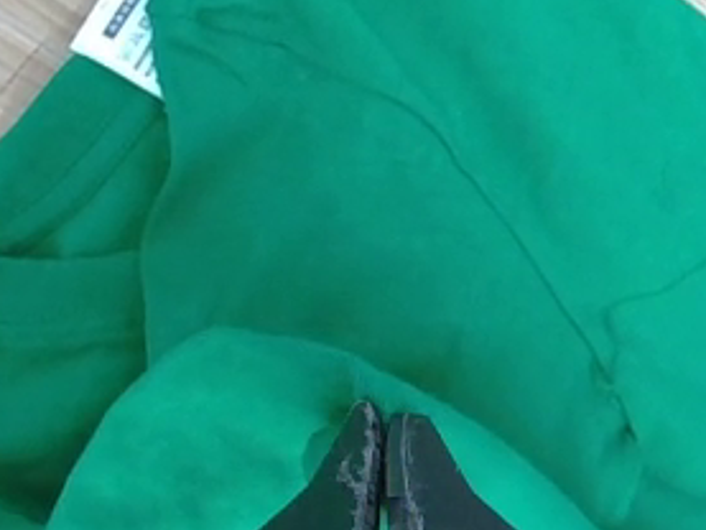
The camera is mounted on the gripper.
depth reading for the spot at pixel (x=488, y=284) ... 305 mm.
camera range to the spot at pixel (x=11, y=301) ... 274 mm.
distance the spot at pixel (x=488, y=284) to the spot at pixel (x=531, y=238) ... 20 mm.
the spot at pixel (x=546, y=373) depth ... 313 mm.
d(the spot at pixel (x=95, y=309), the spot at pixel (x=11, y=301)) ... 22 mm.
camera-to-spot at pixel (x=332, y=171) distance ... 291 mm.
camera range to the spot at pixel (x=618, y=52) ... 312 mm.
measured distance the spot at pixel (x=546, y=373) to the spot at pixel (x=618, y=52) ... 103 mm.
